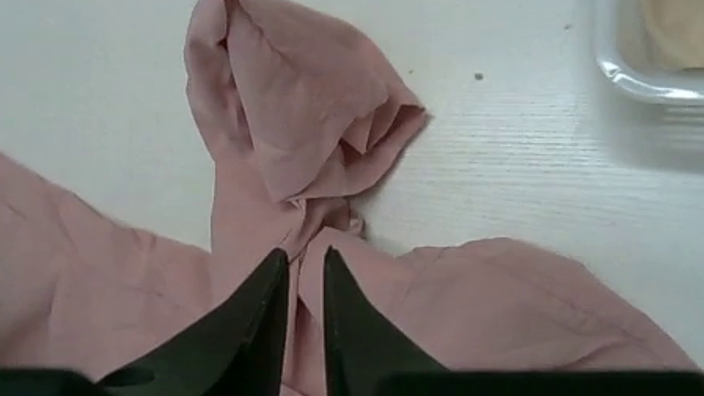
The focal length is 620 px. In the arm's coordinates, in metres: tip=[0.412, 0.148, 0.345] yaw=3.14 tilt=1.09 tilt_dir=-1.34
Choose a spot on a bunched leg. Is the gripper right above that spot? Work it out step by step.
Bunched leg: pixel (299, 118)
Going straight down, the gripper lands at: (497, 274)
Gap right in the picture ≈ -0.122 m
Gap up in the picture ≈ 0.106 m
Picture right, in the arm's axes = (cos(yaw), sin(yaw)) = (cos(3.14), sin(3.14)) = (-1.000, 0.002)
Picture up, in the arm's axes = (-sin(yaw), cos(yaw)) = (-0.002, -1.000)
Move = gap right · picture right + gap up · picture up = -0.122 · (-1.000, 0.002) + 0.106 · (-0.002, -1.000) = (0.122, -0.106) m
Target = tip + move = (0.412, 0.148) + (0.122, -0.106) = (0.534, 0.042) m
Length of the move = √(0.122² + (-0.106)²) = 0.162 m
Lined up (within 0.02 m)? 0.162 ≥ 0.02, so no
